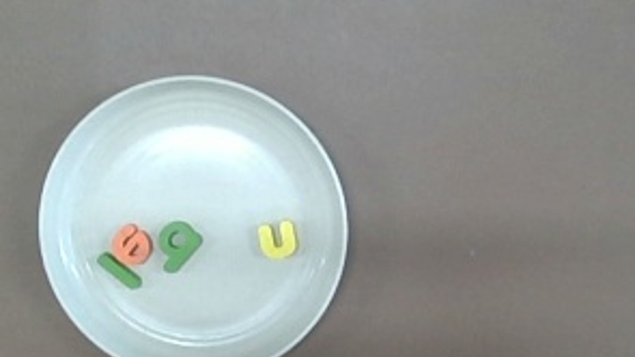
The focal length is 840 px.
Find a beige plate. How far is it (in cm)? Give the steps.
Position in the image: (194, 145)
Endpoints: (54, 159), (333, 298)
Span in pixels = √((333 − 54)² + (298 − 159)²) = 312 px
True span ≈ 19.9 cm
Depth = focal length × true span / span in pixels = 840 × 19.9 / 312 = 53.6 cm
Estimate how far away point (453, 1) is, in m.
0.532
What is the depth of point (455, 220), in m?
0.555
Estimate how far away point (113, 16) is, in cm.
53.5
